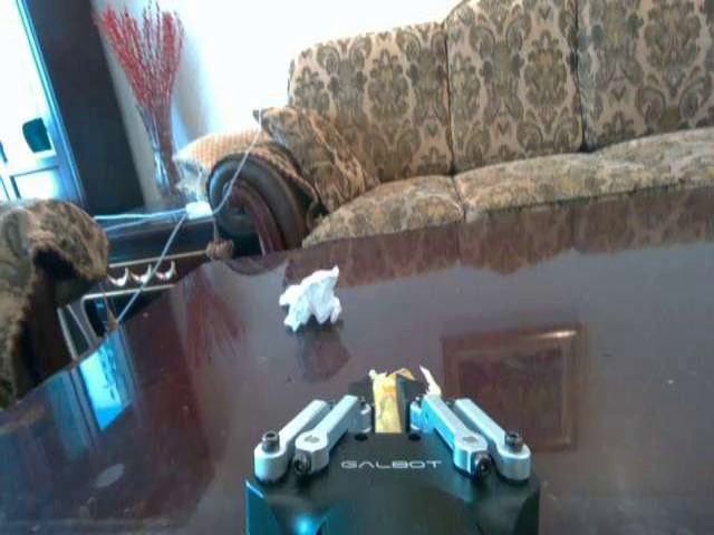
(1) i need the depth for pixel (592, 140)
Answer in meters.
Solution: 1.444 m
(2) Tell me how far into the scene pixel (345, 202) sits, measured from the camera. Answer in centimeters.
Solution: 131.5 cm
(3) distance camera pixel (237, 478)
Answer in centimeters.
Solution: 25.9 cm
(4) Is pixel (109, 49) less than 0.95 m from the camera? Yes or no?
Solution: No
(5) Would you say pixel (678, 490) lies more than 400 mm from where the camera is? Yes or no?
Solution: No
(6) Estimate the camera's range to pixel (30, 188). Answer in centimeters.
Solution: 188.7 cm
